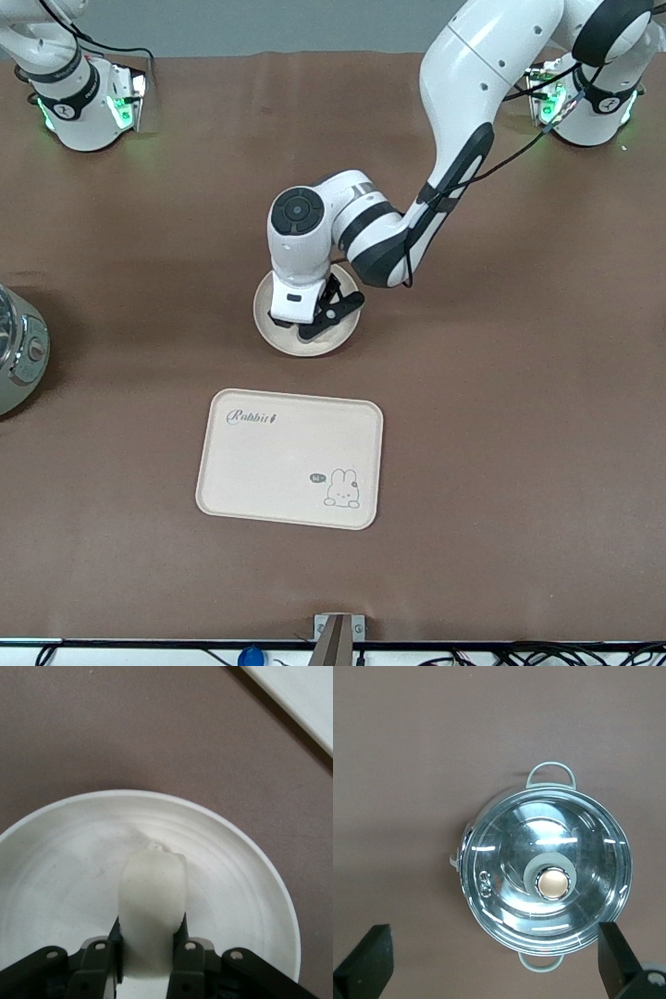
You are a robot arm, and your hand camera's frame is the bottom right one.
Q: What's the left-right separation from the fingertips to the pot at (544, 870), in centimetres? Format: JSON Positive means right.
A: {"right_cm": 4.7}
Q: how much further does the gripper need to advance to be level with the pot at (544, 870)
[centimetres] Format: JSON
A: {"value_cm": 27.4}
